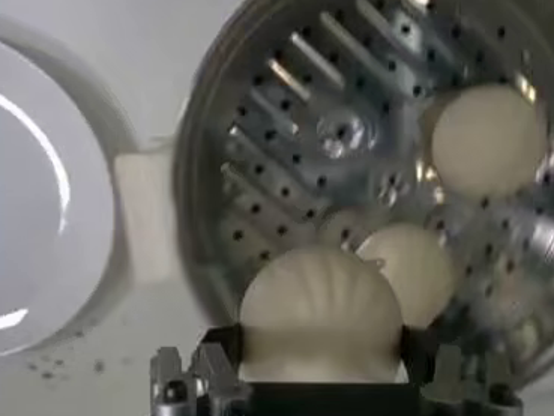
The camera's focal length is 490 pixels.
### What's the camera depth reading for the held bun at pixel [323, 317], in cm? Roughly is fine. Answer in JSON.
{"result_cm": 22}

### What's the camera depth reading for the point at [257, 12], in cm? Roughly is fine. Answer in JSON.
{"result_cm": 26}

### What's the camera depth reading for the point at [263, 359], in cm? Roughly is fine. Answer in JSON.
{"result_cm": 23}

### What's the camera depth reading for the point at [379, 401], in cm? Roughly is fine. Answer in JSON.
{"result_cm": 15}

